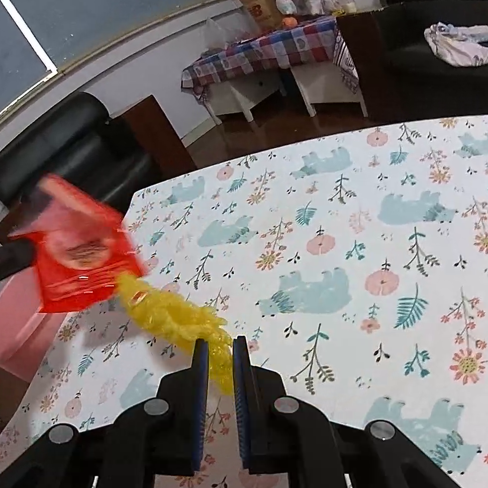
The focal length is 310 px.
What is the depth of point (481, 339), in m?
0.122
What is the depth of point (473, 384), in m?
0.111
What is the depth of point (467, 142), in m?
0.212
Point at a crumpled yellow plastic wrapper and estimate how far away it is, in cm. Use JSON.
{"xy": [169, 309], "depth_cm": 15.4}
